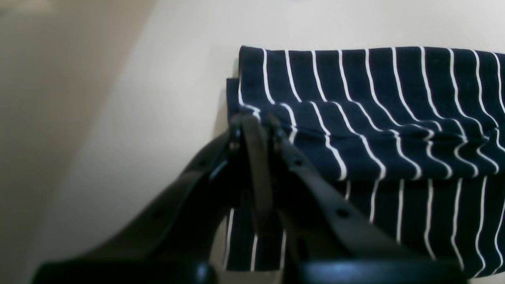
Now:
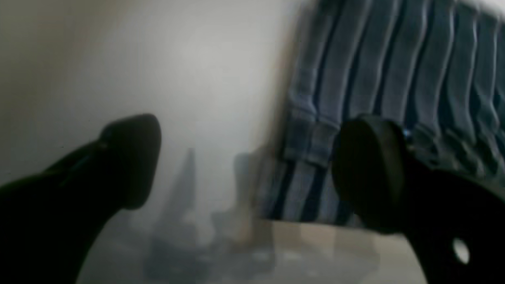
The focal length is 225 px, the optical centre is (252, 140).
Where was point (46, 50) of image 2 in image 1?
[54, 157]
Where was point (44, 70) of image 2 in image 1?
[54, 172]
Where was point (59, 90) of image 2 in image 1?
[65, 185]
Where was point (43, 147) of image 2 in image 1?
[57, 230]
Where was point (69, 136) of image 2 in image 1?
[74, 219]
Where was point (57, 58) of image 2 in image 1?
[62, 161]
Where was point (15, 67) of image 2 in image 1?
[34, 173]
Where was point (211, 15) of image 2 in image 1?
[169, 109]
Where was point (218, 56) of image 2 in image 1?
[177, 139]
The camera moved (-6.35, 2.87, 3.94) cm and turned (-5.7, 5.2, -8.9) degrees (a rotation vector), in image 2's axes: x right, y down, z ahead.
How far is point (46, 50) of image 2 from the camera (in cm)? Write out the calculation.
In image 1: (54, 157)
Lens distortion: small
With the camera's turn undone = (54, 157) rotated by (5.7, -5.2, 8.9) degrees = (15, 100)
Shift in y = 100 - 50 = 50 px
Pixels from centre = 100 - 140 = -40 px
Depth = (focal length × move down - pixels from centre × move ahead) / shift = (225 × 2.87 - (-40) × 3.94) / 50 = (645.75 - (-157.6)) / 50 = 803.35 / 50 = 16.1 cm
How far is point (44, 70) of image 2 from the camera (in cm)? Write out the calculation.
In image 1: (54, 172)
Lens distortion: small
With the camera's turn undone = (54, 172) rotated by (5.7, -5.2, 8.9) degrees = (14, 116)
Shift in y = 116 - 70 = 46 px
Pixels from centre = 116 - 140 = -24 px
Depth = (focal length × move down - pixels from centre × move ahead) / shift = (225 × 2.87 - (-24) × 3.94) / 46 = (645.75 - (-94.56)) / 46 = 740.31 / 46 = 16.1 cm
